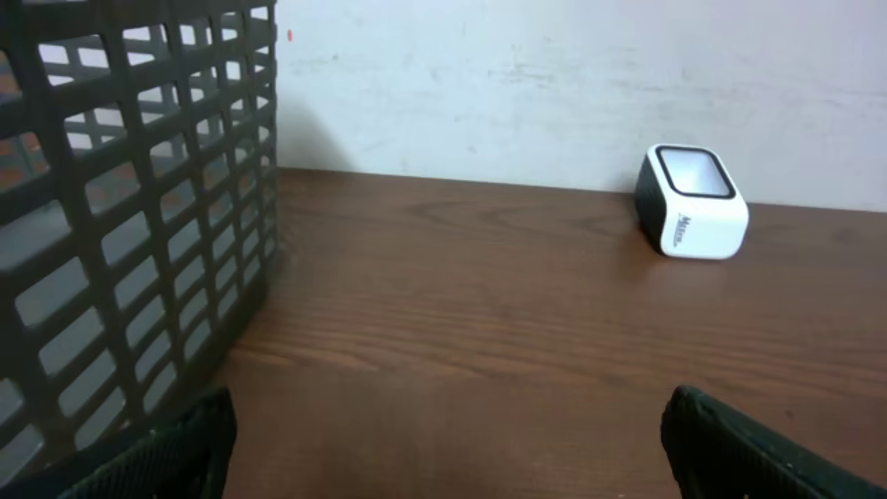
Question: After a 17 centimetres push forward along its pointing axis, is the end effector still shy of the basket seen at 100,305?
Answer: No.

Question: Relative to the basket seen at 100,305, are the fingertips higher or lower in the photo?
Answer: Lower.

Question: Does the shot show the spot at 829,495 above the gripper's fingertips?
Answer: No.

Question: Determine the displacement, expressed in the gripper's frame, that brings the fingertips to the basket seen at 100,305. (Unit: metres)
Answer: 0.136 left, 0.025 down, 0.077 forward

